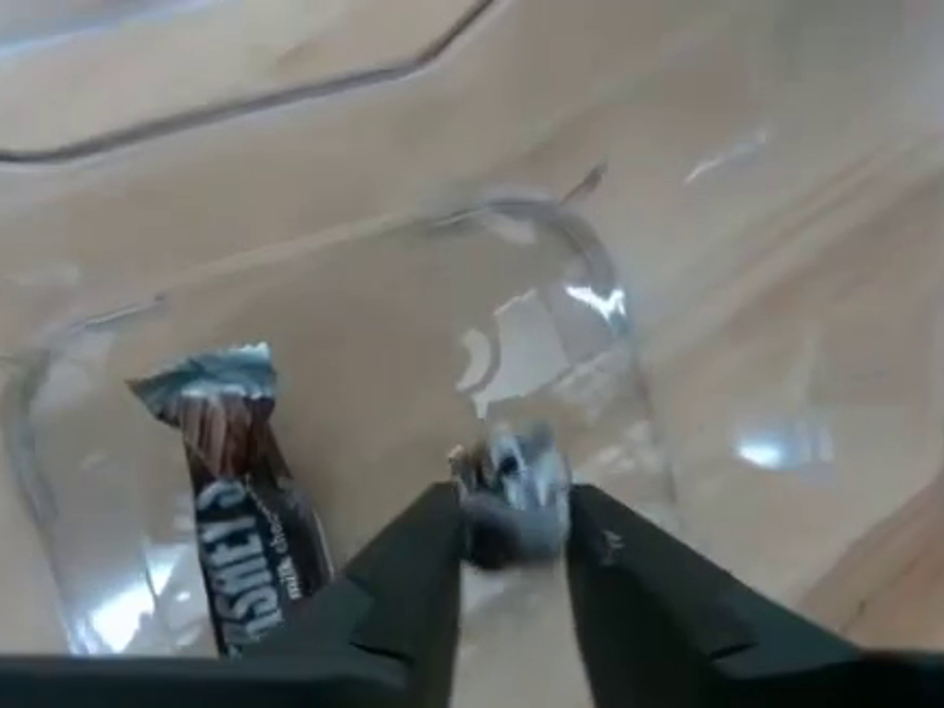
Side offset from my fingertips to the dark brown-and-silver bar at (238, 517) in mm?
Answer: left: 55mm
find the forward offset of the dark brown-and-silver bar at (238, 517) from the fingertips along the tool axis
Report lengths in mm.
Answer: 32mm
